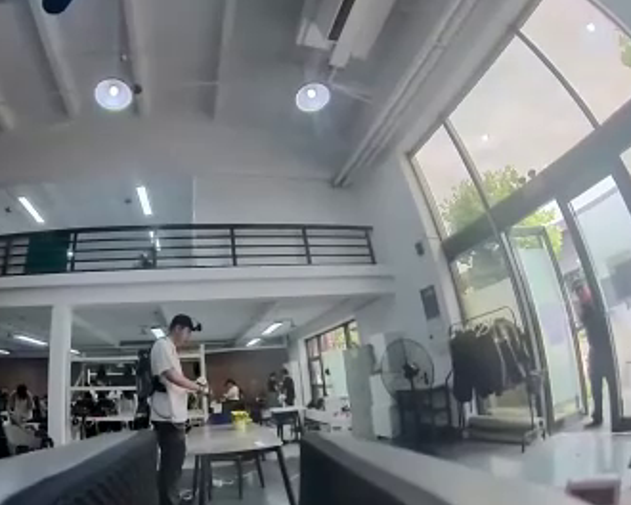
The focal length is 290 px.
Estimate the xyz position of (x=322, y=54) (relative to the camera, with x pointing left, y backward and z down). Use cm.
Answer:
(-29.3, -469.9, -338.4)

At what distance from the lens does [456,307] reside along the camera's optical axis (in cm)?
430.7

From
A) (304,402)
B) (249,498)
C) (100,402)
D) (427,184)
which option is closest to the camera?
(249,498)

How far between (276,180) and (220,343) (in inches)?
172.95

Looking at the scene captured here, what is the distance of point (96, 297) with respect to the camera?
3.30m

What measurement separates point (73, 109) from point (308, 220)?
5.20 meters

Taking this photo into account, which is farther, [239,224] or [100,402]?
[239,224]

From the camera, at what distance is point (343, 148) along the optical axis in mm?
6547

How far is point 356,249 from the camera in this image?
5.73 metres

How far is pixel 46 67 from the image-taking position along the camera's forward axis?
329.6 cm

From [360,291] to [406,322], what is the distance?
3.095ft

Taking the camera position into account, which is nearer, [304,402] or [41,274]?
[41,274]

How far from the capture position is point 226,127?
5636 millimetres

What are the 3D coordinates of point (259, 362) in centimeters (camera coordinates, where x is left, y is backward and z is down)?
(139.6, -721.5, 292.3)

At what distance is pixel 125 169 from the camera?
4.59 meters

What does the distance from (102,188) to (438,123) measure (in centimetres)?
692.3

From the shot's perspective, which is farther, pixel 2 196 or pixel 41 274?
pixel 2 196

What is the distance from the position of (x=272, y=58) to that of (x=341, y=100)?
1.57m

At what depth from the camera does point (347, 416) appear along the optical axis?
6185 mm

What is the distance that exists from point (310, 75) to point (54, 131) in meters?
5.17

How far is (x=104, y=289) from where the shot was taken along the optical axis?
3381mm

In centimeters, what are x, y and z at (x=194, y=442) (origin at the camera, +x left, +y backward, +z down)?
(84.5, -175.4, 145.5)

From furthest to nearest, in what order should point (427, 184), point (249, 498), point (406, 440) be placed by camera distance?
point (427, 184)
point (406, 440)
point (249, 498)
